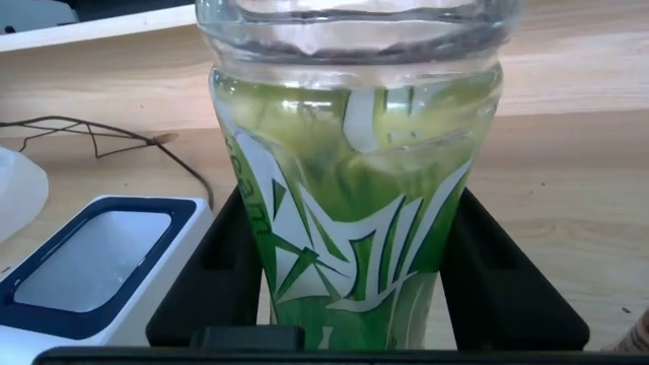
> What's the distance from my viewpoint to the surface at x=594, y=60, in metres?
About 0.352 metres.
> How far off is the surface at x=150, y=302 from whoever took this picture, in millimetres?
157 millimetres or so.
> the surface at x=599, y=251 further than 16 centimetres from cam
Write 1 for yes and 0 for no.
1
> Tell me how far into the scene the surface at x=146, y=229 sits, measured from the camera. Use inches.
Roughly 7.5 inches.
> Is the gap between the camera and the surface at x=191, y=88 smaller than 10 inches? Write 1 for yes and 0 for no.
0
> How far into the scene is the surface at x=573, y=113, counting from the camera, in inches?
I'd estimate 15.1 inches.
